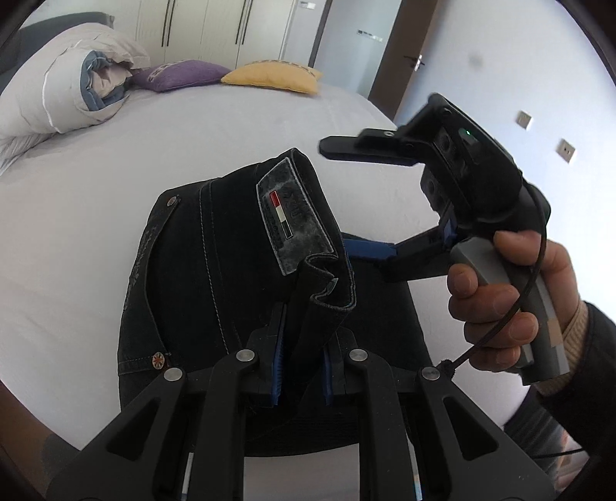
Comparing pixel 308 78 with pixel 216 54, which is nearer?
pixel 308 78

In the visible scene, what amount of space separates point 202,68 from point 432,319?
4.314 feet

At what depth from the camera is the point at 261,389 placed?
6.7 centimetres

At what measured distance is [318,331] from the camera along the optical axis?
0.292 feet

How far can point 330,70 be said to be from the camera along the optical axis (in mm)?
2483

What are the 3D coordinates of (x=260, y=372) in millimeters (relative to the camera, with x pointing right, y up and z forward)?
(-16, -44, 74)

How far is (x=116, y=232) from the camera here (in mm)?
304

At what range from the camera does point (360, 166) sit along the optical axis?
1.850 ft

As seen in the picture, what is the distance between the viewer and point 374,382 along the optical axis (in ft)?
0.216

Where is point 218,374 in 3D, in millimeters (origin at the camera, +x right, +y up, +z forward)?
(-28, -42, 67)

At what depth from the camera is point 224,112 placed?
68.1 centimetres

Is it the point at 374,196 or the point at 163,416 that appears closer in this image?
the point at 163,416

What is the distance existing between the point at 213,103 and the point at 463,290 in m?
0.951

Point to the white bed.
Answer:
(76,200)

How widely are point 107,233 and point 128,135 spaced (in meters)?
0.432

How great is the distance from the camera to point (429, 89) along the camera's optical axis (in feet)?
4.840

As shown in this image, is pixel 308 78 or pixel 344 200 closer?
pixel 344 200

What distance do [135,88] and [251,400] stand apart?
1372 mm
